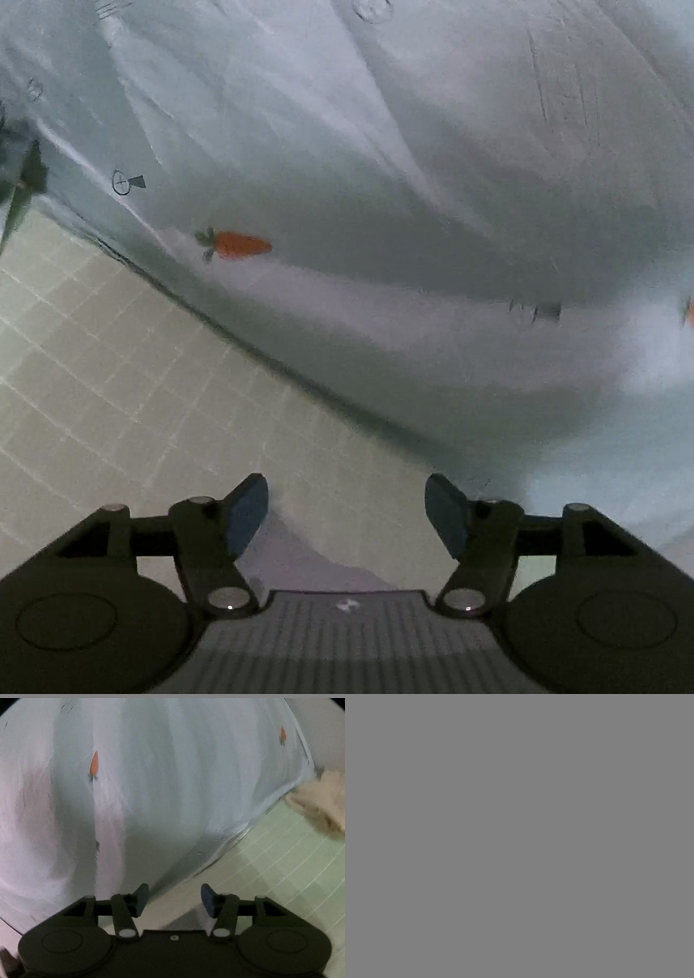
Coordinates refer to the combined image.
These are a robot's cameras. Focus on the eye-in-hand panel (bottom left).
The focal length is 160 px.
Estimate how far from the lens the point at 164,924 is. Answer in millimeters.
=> approx. 374 mm
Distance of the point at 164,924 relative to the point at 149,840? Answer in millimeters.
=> approx. 216 mm
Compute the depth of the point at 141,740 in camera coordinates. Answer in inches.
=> approx. 10.6 in
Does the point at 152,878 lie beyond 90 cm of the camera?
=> no
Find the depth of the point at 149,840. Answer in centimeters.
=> approx. 37.5 cm
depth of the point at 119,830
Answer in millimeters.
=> approx. 344 mm
